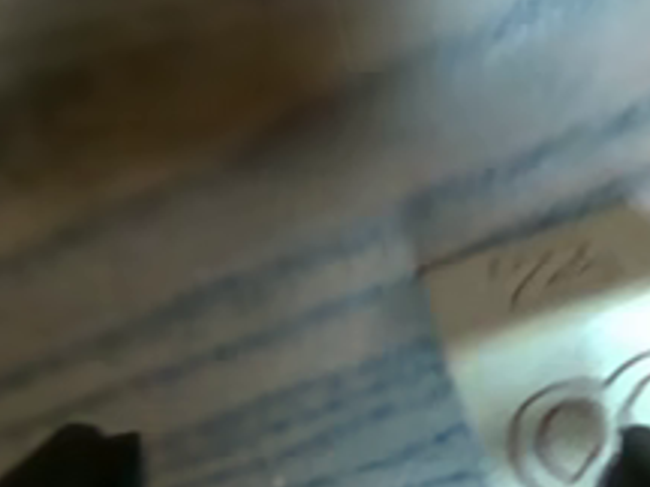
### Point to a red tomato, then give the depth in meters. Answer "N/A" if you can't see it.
N/A

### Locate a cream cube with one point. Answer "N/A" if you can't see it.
[594, 356]

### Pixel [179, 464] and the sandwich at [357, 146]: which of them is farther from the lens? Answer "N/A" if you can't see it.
N/A

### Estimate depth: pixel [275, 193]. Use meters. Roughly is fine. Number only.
0.13

